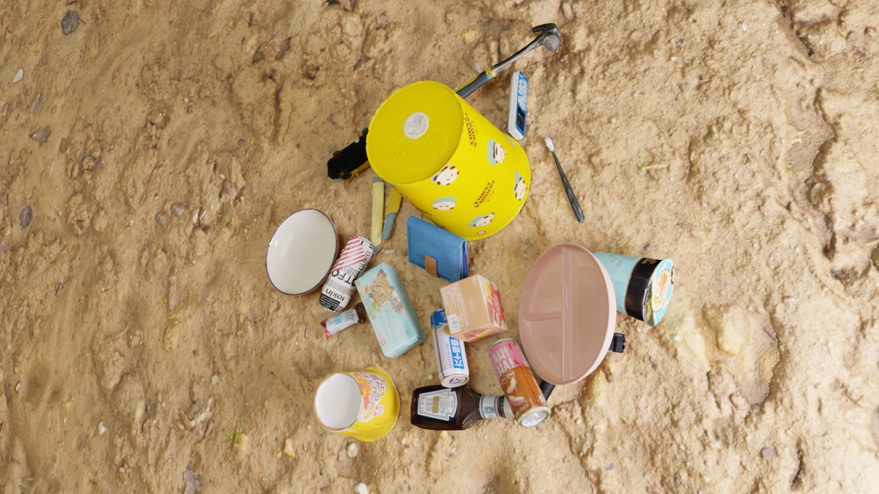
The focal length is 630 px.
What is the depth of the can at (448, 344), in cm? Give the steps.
Edge pixels: (441, 308), (455, 387)
Real size ≈ 14.3 cm
Apparent size = √((455 − 441)² + (387 − 308)²) = 80 px
Depth = focal length × real size ÷ apparent size = 630 × 14.3 ÷ 80 = 112.6 cm
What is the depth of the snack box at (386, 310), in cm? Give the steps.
Edge pixels: (371, 268), (407, 351)
Real size ≈ 17.5 cm
Apparent size = √((407 − 371)² + (351 − 268)²) = 90 px
Depth = focal length × real size ÷ apparent size = 630 × 17.5 ÷ 90 = 122.5 cm
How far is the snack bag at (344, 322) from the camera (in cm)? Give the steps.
Edge pixels: (324, 328), (365, 310)
Real size ≈ 9.0 cm
Apparent size = √((365 − 324)² + (328 − 310)²) = 45 px
Depth = focal length × real size ÷ apparent size = 630 × 9.0 ÷ 45 = 126.0 cm
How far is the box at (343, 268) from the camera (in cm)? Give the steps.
Edge pixels: (364, 237), (327, 309)
Real size ≈ 16.6 cm
Apparent size = √((364 − 327)² + (309 − 237)²) = 81 px
Depth = focal length × real size ÷ apparent size = 630 × 16.6 ÷ 81 = 129.1 cm
